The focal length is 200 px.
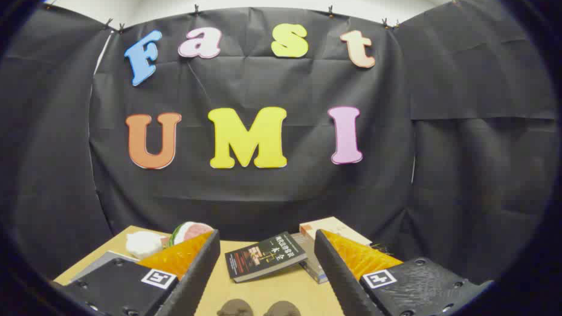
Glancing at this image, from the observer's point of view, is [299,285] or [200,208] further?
[200,208]

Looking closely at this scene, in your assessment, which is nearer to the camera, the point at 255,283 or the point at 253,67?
the point at 255,283

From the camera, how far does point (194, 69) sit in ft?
2.53

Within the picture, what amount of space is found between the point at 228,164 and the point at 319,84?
58.6 centimetres

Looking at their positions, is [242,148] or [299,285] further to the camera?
[242,148]

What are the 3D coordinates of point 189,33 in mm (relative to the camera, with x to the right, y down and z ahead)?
(-480, -743, 731)

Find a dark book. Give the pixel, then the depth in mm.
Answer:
(266,256), 558 mm

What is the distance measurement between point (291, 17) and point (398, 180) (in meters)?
1.16

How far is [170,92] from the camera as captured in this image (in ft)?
2.54

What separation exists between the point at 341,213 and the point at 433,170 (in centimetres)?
53.5

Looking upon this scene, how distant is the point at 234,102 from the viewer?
80.5 centimetres

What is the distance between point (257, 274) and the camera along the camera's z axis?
1.593 ft

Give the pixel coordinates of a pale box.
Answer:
(333,228)

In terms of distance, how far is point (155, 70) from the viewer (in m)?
0.75

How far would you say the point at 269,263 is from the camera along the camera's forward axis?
517 millimetres

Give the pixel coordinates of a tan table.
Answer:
(317, 311)

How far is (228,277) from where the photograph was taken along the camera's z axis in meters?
0.51

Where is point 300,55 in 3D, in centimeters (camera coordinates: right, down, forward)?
(9.6, -55.8, 81.0)

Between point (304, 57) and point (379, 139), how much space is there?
1.929 feet

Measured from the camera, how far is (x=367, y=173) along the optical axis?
883 mm
